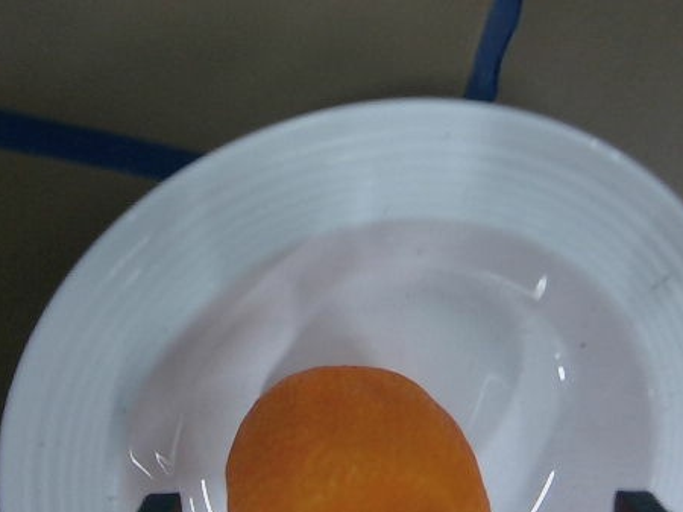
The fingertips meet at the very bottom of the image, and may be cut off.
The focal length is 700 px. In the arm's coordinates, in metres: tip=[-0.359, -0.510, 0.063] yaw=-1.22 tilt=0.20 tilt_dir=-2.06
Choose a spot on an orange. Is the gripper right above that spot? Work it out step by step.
Orange: pixel (360, 509)
Where the gripper would land: (388, 504)
Gap right in the image ≈ -0.006 m
Gap up in the image ≈ -0.001 m
Image right, in the arm's axes = (cos(yaw), sin(yaw)) = (cos(-1.22), sin(-1.22)) = (0.344, -0.939)
Image up, in the arm's axes = (-sin(yaw), cos(yaw)) = (0.939, 0.344)
Move = gap right · image right + gap up · image up = -0.006 · (0.344, -0.939) + (-0.001) · (0.939, 0.344) = (-0.003, 0.005) m
Target = tip + move = (-0.359, -0.510) + (-0.003, 0.005) = (-0.362, -0.505) m
Distance to move = √((-0.003)² + 0.005²) = 0.006 m
Lined up (within 0.02 m)? 0.006 < 0.02, so yes
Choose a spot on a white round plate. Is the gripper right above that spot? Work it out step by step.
White round plate: pixel (475, 248)
Where the gripper would land: (388, 504)
Gap right in the image ≈ 0.035 m
Gap up in the image ≈ 0.048 m
Image right, in the arm's axes = (cos(yaw), sin(yaw)) = (cos(-1.22), sin(-1.22)) = (0.344, -0.939)
Image up, in the arm's axes = (-sin(yaw), cos(yaw)) = (0.939, 0.344)
Move = gap right · image right + gap up · image up = 0.035 · (0.344, -0.939) + 0.048 · (0.939, 0.344) = (0.057, -0.016) m
Target = tip + move = (-0.359, -0.510) + (0.057, -0.016) = (-0.302, -0.526) m
Distance to move = √(0.057² + (-0.016)²) = 0.059 m
Lined up (within 0.02 m)? 0.059 ≥ 0.02, so no
